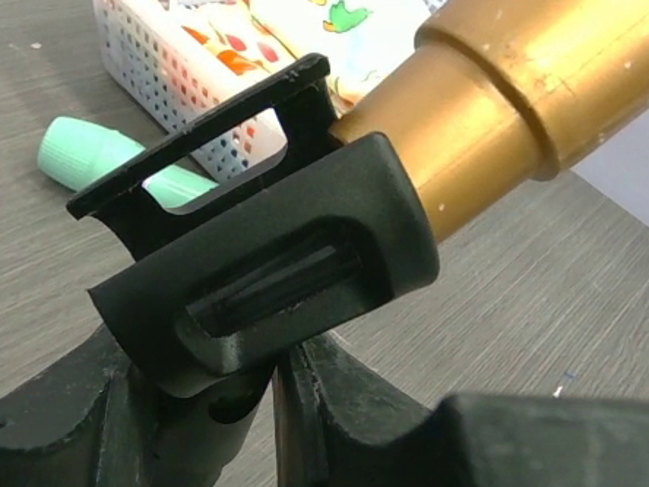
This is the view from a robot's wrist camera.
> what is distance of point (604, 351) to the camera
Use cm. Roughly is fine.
Approximately 48 cm
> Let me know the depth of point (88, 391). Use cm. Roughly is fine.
Approximately 9 cm
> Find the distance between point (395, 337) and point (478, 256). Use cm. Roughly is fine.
Approximately 13 cm
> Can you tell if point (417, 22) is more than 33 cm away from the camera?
Yes
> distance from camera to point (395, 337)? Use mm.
Approximately 408 mm
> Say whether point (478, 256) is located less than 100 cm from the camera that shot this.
Yes
